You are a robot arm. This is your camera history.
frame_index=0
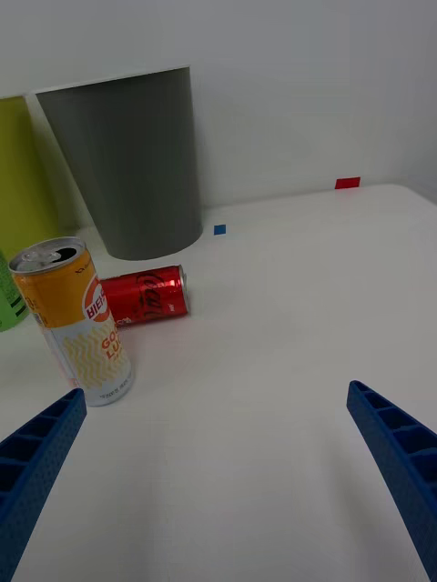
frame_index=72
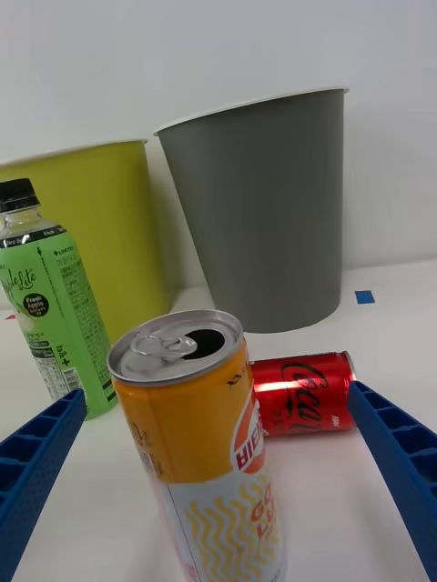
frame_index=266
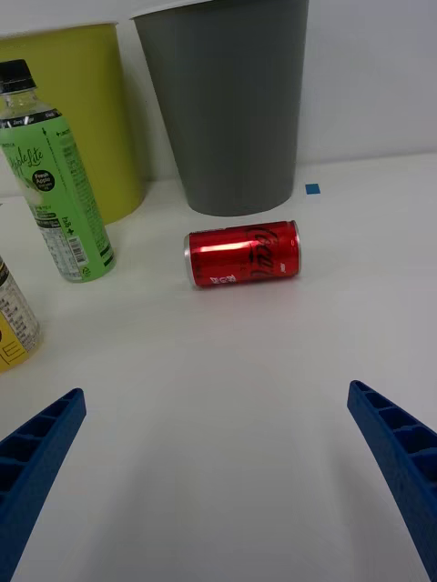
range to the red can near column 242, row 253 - 321 millimeters
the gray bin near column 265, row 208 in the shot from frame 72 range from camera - 339 millimeters
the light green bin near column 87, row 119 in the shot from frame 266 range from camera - 423 millimeters
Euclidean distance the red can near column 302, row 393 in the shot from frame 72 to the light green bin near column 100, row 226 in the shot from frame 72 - 277 millimeters
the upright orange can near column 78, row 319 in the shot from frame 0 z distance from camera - 249 millimeters
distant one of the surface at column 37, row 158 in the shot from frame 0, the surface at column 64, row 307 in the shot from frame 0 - the surface at column 37, row 158 in the shot from frame 0
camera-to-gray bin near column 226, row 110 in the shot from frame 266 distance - 391 millimeters
